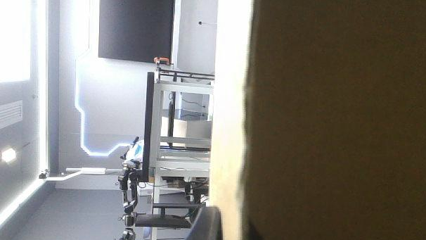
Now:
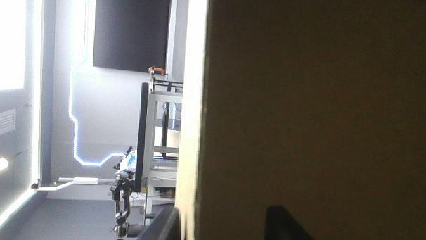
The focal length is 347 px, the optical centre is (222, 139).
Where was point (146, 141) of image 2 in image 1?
[152, 131]
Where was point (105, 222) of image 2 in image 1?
[112, 211]
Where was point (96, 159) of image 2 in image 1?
[103, 149]
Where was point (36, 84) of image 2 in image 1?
[42, 75]
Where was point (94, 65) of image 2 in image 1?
[99, 56]
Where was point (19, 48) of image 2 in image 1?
[24, 38]
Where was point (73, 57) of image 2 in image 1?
[78, 47]
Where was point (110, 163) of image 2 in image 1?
[117, 153]
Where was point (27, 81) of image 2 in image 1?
[33, 73]
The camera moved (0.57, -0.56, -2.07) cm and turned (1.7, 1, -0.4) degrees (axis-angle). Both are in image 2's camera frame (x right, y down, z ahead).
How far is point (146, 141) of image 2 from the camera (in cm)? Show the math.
Same point in image 1: (152, 131)
Lens distortion: small
Corrected for the turn = (152, 131) rotated by (-1.7, -1, 0.4) degrees = (146, 141)
Disparity in x = 146 − 146 = 0 px, too small to triangulate
Estimated depth ≈ 274.0 cm
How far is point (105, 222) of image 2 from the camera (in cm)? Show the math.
Same point in image 1: (112, 211)
Lens distortion: small
Corrected for the turn = (112, 211) rotated by (-1.7, -1, 0.4) degrees = (104, 221)
Disparity in x = 104 − 105 = -1 px, too small to triangulate
Estimated depth ≈ 422.8 cm
